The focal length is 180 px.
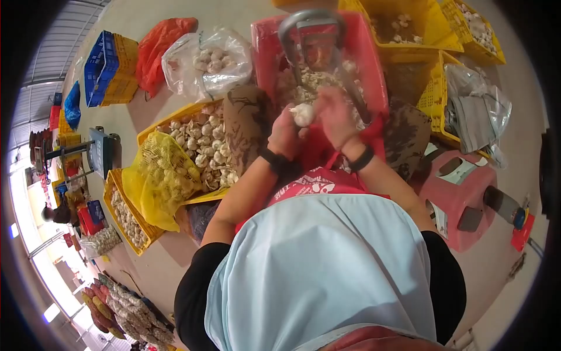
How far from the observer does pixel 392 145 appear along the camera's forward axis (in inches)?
16.05

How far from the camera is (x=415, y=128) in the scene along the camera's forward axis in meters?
0.373

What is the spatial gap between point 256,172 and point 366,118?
20.30 inches

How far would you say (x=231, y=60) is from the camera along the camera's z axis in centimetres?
46.3

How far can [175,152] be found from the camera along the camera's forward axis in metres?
0.582

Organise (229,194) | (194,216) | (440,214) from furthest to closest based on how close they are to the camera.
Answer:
(194,216), (440,214), (229,194)

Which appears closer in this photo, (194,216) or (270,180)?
(270,180)

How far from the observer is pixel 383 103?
48.4 cm

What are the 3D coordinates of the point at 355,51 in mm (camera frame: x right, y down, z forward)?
(292, -489, 549)

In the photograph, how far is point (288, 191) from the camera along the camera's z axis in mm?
340

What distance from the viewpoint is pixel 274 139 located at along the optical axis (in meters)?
0.357

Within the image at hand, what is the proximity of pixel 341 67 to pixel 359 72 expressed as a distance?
0.262 feet

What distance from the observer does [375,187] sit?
329 mm

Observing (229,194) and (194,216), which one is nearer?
(229,194)

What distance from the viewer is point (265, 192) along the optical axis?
0.373 m

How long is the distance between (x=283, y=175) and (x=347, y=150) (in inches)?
5.79

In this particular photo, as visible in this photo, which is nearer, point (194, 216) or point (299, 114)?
point (299, 114)

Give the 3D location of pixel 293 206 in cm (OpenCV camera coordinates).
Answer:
(1.5, 4.2, 23.1)

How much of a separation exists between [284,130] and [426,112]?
0.680 metres

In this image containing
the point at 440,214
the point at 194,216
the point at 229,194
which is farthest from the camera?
the point at 194,216

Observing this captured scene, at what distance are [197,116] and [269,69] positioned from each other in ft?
1.092

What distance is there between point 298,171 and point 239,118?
0.178 m

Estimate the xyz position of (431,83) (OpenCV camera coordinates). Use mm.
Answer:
(641, -389, 487)
